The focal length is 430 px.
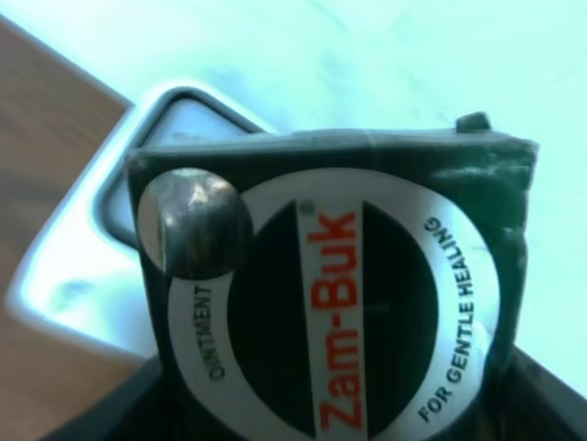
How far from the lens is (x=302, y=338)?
67mm

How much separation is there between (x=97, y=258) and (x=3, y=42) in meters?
0.16

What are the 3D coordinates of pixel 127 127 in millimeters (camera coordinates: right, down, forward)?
(-75, -42, 198)

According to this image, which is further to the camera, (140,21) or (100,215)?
(140,21)

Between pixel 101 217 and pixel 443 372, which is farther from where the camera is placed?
pixel 101 217

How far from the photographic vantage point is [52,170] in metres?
0.25

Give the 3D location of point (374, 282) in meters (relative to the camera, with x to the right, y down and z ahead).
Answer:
(0.012, 0.009, 0.064)

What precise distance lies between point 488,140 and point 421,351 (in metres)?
0.03

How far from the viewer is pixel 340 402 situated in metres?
0.07

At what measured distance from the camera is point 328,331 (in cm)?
6.6

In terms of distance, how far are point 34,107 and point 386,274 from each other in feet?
0.86

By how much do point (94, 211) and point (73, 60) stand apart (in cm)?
11.7

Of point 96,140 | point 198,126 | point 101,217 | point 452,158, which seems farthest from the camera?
point 96,140

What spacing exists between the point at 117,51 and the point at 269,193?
22.1cm

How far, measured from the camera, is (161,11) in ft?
0.71

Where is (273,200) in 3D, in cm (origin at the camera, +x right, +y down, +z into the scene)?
(-0.3, -0.3, 6.1)

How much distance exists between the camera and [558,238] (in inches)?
10.21

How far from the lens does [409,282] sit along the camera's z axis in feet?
0.21

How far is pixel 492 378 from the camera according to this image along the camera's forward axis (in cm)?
6.7

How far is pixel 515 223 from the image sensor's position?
6.0cm

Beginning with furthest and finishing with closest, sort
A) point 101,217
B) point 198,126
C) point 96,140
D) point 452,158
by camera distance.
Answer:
point 96,140 → point 198,126 → point 101,217 → point 452,158

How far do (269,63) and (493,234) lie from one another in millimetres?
188
